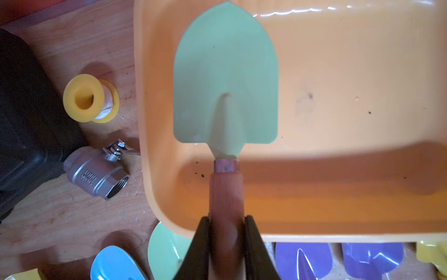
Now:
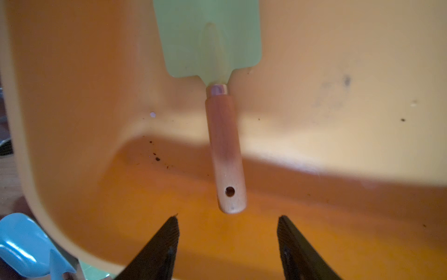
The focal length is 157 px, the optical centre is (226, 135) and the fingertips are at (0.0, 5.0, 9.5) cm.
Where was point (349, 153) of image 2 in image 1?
[331, 138]
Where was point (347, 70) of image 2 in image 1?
[309, 89]
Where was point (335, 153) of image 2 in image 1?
[321, 141]
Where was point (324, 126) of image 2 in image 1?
[306, 126]
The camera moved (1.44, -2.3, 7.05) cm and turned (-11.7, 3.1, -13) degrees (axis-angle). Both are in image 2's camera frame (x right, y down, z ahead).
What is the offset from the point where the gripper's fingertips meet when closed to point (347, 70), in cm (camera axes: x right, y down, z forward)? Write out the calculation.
Match in image 1: (309, 89)
Lens distortion: small, but non-square pixels can throw off triangulation
Depth ≈ 12.1 cm
Right of the camera ≈ 9.4 cm
Down from the camera ≈ -4.7 cm
Offset = (right, down, depth) − fingertips = (9.4, -4.7, 12.1) − (0.0, 5.0, 9.5) = (9.4, -9.7, 2.6) cm
Between the fingers? no
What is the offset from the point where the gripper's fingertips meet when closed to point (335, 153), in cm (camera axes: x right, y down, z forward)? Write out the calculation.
Match in image 1: (321, 141)
Lens distortion: small
Corrected for the turn = (321, 141) rotated by (11.7, -3.1, 13) degrees = (310, 129)
Shift in x = 310 − 335 = -25 px
Pixels from centre = 310 − 226 = 84 px
Depth = (focal length × move right − pixels from centre × move ahead) / shift = (157 × 1.44 − 84 × 7.05) / (-25) = (226.08 − 592.2) / (-25) = -366.12 / (-25) = 14.6 cm
Right of the camera = (x − centre x) × depth / focal length = (335 − 226) × 14.6 / 157 = 10.1 cm
Down from the camera = (y − centre y) × depth / focal length = (153 − 135) × 14.6 / 157 = 1.7 cm
Offset = (right, down, depth) − fingertips = (10.1, 1.7, 14.6) − (0.0, 5.0, 9.5) = (10.1, -3.3, 5.1) cm
Between the fingers? no
